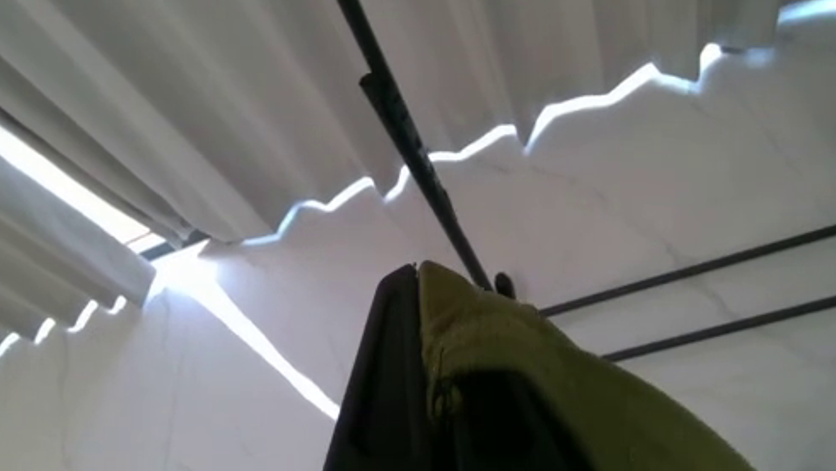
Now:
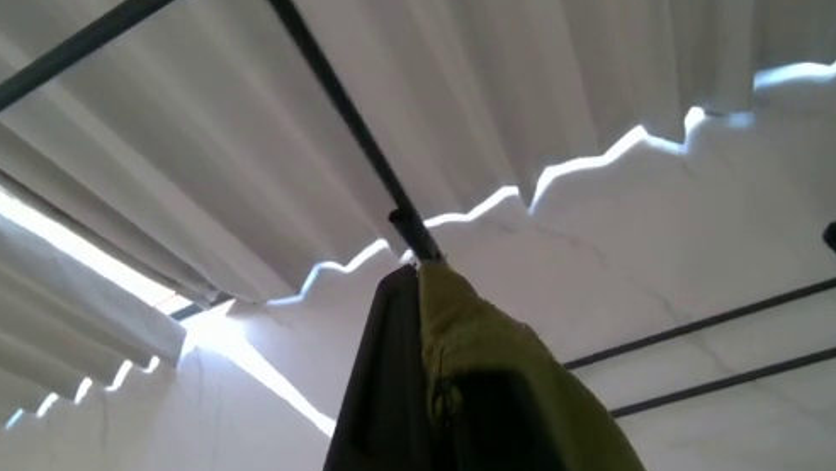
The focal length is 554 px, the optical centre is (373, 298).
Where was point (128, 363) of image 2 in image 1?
[93, 302]
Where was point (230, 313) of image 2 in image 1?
[203, 254]
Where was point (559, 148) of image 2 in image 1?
[563, 86]
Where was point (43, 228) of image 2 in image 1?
out of view
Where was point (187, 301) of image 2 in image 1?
[159, 239]
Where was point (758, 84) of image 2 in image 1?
[784, 18]
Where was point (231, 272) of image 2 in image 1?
[207, 209]
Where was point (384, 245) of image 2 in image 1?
[370, 183]
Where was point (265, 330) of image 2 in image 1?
[239, 272]
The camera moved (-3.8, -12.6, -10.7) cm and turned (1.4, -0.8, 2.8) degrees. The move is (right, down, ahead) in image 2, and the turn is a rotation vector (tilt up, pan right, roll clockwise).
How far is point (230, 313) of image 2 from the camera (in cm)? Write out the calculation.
Match in image 1: (203, 254)
Lens distortion: small
With the camera's turn undone = (203, 254) rotated by (-1.4, 0.8, -2.8) degrees = (210, 276)
Shift in y = 276 - 313 = -37 px
Pixels from centre = 276 - 298 = -22 px
Depth = (focal length * move down - pixels from centre * move ahead) / shift = (554 * (-12.6) - (-22) * (-10.7)) / (-37) = (-6980.4 - 235.4) / (-37) = -7215.8 / (-37) = 195.0 cm
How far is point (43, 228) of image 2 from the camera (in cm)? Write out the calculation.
Match in image 1: out of view, so can't triangulate
Depth ~ 157.0 cm
